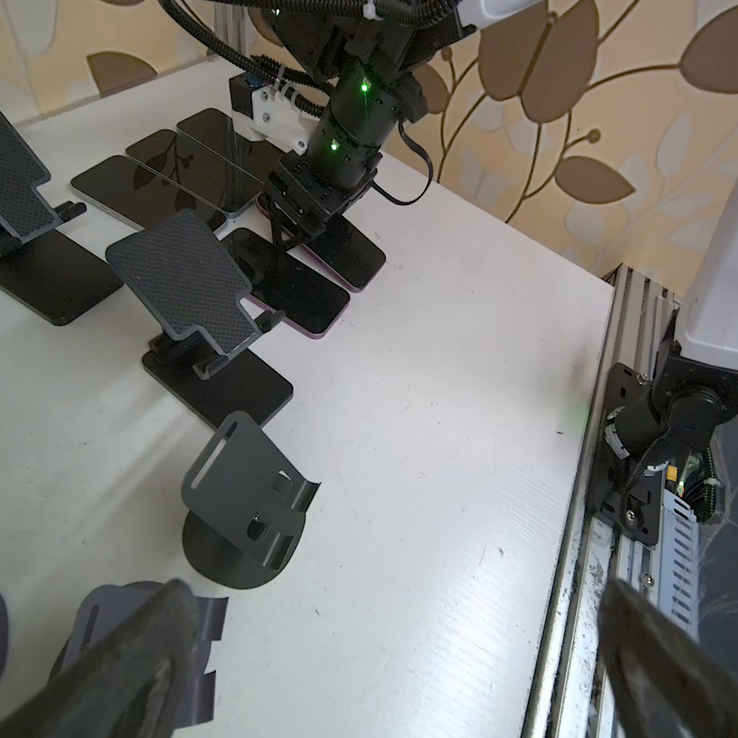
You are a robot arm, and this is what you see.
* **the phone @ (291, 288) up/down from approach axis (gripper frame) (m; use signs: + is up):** -0.037
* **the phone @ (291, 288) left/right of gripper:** left
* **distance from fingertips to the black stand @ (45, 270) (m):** 0.441
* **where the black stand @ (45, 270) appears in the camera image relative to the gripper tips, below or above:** above
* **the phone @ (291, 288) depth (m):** 0.435
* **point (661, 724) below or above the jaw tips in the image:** below
